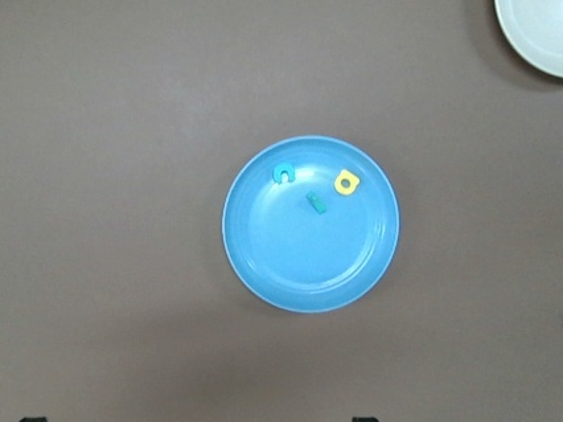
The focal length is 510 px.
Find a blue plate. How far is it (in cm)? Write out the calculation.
Location: (311, 228)
Edge pixels: (222, 224), (398, 224)
Apparent size = 398 − 222 = 176 px
Actual size ≈ 19.6 cm
Depth = focal length × actual size / apparent size = 510 × 19.6 / 176 = 56.8 cm
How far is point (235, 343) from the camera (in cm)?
60.8
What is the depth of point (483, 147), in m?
0.583
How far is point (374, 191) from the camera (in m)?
0.575
